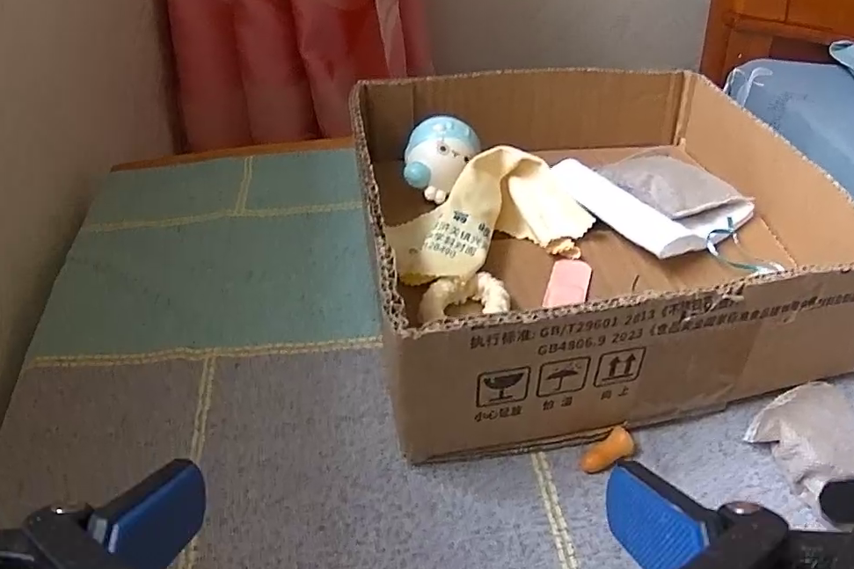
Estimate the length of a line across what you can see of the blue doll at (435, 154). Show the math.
Physical size ≈ 5.0 cm
Opposite edges: (412, 187), (460, 119)
Size in pixels = √((460 − 412)² + (187 − 119)²) = 83 px
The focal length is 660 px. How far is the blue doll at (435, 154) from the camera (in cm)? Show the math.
Depth = focal length × physical size / size in pixels = 660 × 5.0 / 83 = 39.8 cm
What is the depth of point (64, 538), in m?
0.082
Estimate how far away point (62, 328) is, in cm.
33.5
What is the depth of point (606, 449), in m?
0.262
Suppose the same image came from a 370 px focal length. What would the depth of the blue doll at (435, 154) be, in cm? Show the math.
Depth = focal length × physical size / size in pixels = 370 × 5.0 / 83 = 22.3 cm
